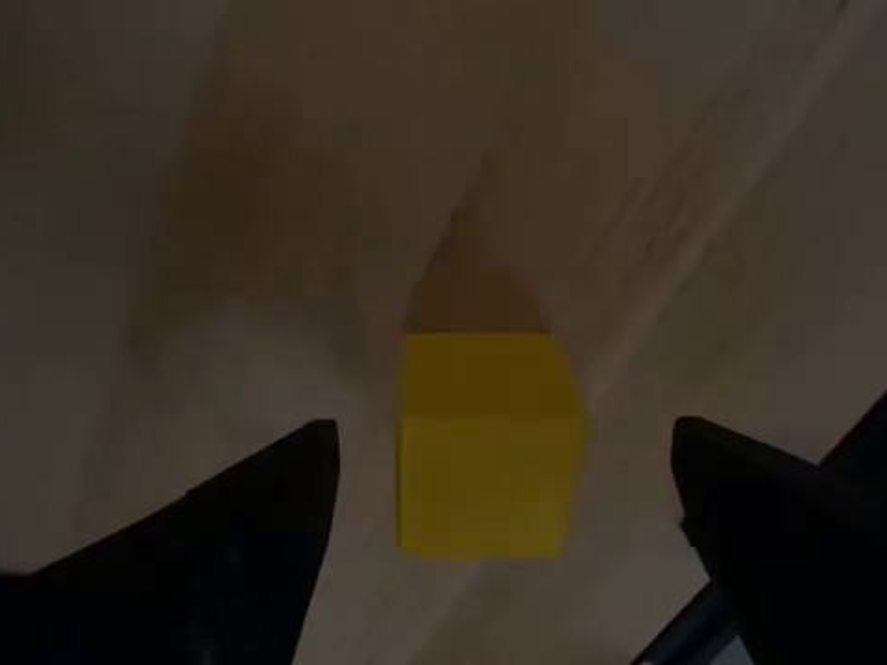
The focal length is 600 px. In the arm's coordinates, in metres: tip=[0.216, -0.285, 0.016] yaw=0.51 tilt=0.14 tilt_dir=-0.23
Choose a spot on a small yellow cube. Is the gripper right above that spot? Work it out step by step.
Small yellow cube: at (486, 440)
Going straight down, the gripper lands at: (511, 442)
Error right in the picture ≈ -0.007 m
Error up in the picture ≈ 0.011 m
Picture right, in the arm's axes = (cos(yaw), sin(yaw)) = (cos(0.51), sin(0.51)) = (0.873, 0.488)
Picture up, in the arm's axes = (-sin(yaw), cos(yaw)) = (-0.488, 0.873)
Move = error right × picture right + error up × picture up = -0.007 × (0.873, 0.488) + 0.011 × (-0.488, 0.873) = (-0.011, 0.006) m
New position = tip + move = (0.216, -0.285) + (-0.011, 0.006) = (0.205, -0.279) m
Length of the move = √((-0.011)² + 0.006²) = 0.013 m
Lined up (within 0.02 m)? 0.013 < 0.02, so yes
